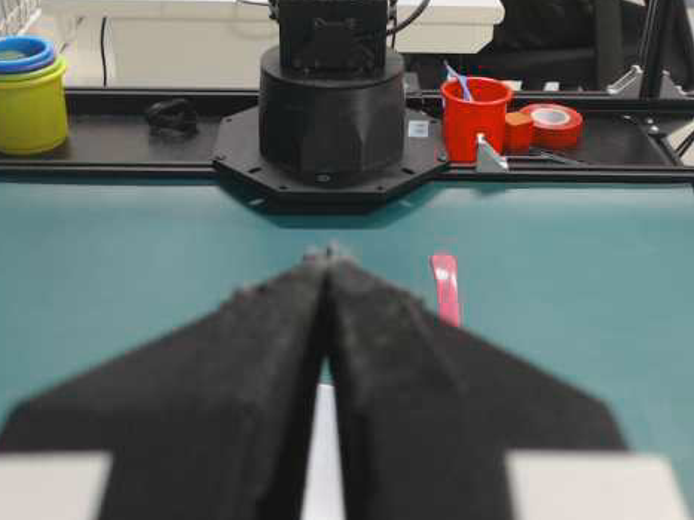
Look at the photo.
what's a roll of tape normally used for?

sticking or sealing things together

depth of the red cup near 476,118
[cm] Answer in a sentence.

Seen from the camera, the red cup near 476,118 lies at a depth of 82.0 cm.

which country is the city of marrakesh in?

morocco

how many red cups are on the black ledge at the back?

there's one red cup.

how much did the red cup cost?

i can't tell the price of the cup from a photo.

